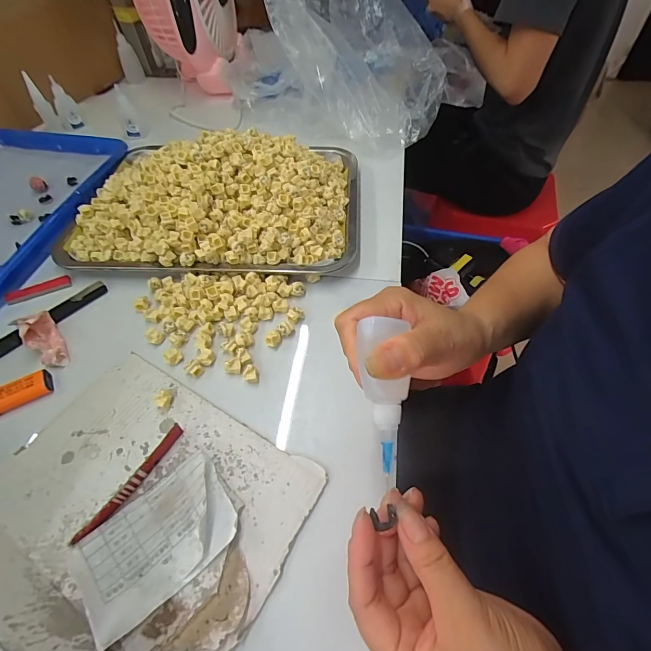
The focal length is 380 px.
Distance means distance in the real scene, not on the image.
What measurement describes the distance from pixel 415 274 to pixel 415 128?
30.9 centimetres

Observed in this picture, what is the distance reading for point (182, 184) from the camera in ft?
1.404

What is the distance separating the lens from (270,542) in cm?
27.1

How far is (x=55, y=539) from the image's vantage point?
0.914 ft

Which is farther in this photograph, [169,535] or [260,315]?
[260,315]

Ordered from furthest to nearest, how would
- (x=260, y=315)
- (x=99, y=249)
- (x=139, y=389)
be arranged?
(x=99, y=249) → (x=260, y=315) → (x=139, y=389)

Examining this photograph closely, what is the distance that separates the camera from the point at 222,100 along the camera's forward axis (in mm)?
746

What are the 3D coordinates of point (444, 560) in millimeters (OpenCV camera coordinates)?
(62, 122, 196)

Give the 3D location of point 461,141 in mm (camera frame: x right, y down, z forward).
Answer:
(325, -442, 890)

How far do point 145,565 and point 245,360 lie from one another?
0.170m

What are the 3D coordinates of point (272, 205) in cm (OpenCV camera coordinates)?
(-6.0, -13.6, 42.7)

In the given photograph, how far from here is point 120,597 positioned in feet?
0.821

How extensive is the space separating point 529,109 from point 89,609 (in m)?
0.957

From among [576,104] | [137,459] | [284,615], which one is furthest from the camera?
[576,104]

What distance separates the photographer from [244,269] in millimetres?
413

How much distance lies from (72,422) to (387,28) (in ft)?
2.311

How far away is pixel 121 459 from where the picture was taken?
0.313 metres

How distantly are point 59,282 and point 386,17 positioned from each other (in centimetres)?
61.9

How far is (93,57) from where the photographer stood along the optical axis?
74.4 centimetres

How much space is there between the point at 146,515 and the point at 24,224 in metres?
0.429

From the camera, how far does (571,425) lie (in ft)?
0.777

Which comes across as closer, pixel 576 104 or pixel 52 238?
pixel 52 238

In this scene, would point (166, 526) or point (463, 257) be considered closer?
point (166, 526)
